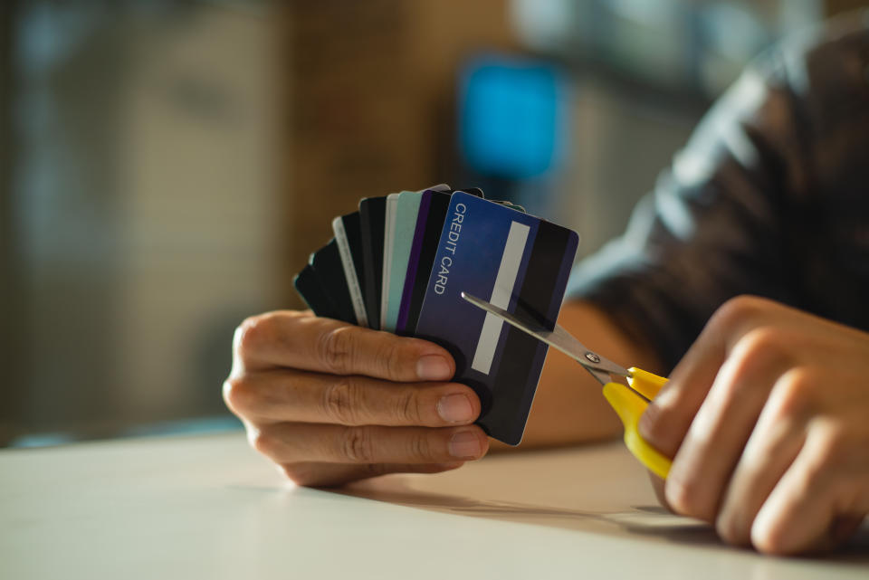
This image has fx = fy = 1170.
I'd like the distance from the camera to the blue credit card at (504, 282).
About 0.460 meters.
What's the camera's distance to the teal credit card at (400, 252)?
About 0.473 meters.
dist the teal credit card at (400, 252) to the scissors at (605, 374)?
About 0.095 meters.
The black credit card at (372, 253) from the blue credit card at (504, 282), distance?
About 0.058 meters.
